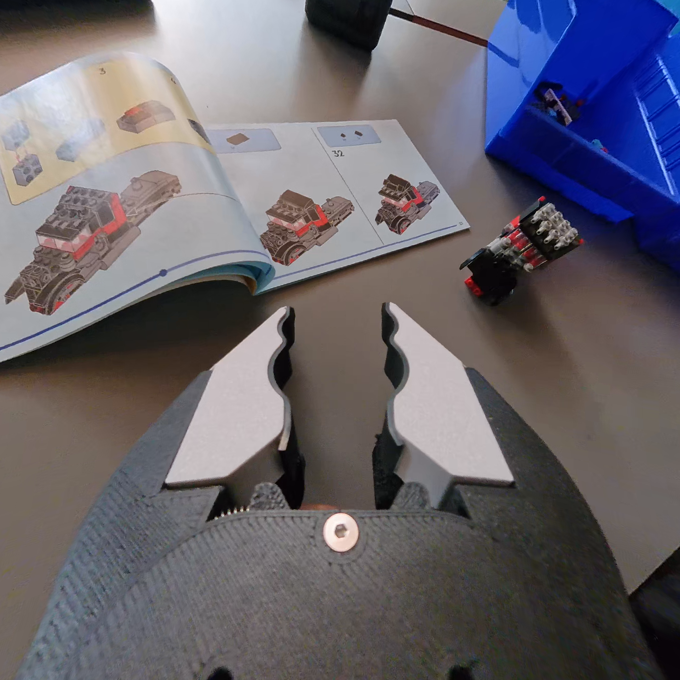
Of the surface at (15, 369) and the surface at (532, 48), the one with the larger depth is the surface at (532, 48).
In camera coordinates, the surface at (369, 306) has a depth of 0.19 m.
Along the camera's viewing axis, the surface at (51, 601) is 0.10 m out.
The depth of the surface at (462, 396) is 0.08 m.
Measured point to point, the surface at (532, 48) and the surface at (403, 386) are 0.37 m apart.
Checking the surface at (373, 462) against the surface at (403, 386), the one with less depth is the surface at (403, 386).
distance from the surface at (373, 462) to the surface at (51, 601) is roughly 0.13 m
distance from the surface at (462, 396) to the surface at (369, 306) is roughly 0.11 m
